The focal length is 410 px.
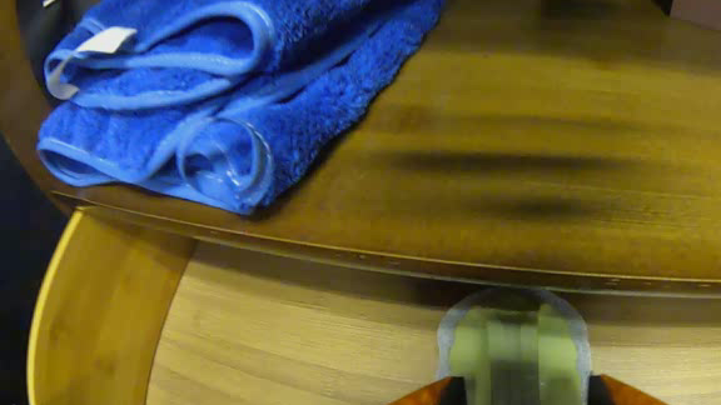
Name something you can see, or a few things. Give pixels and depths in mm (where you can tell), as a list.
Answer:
- wooden countertop (618,151): 114 mm
- drawer (95,325)
- folded blue towel (245,63): 120 mm
- clear glass cup (518,336)

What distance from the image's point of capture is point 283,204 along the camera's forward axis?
139 mm

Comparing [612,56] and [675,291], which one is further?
[612,56]

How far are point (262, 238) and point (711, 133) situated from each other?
0.543 feet

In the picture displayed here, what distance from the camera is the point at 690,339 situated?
0.467 ft

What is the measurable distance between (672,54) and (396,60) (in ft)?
0.44

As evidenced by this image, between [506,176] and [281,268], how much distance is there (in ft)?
0.57

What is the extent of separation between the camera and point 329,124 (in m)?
0.14

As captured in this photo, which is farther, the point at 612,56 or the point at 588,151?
the point at 612,56

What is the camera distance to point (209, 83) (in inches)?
4.86

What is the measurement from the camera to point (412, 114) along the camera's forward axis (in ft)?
0.51

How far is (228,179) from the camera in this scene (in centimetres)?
12.5

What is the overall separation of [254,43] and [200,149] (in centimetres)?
3.9

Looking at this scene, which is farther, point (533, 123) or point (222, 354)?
point (222, 354)

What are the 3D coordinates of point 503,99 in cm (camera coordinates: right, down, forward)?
(5.3, -4.7, 14.8)

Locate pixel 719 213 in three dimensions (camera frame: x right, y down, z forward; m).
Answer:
(0.103, 0.003, 0.087)

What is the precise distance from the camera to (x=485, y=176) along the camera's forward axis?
123 mm

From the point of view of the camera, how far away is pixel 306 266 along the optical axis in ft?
0.82
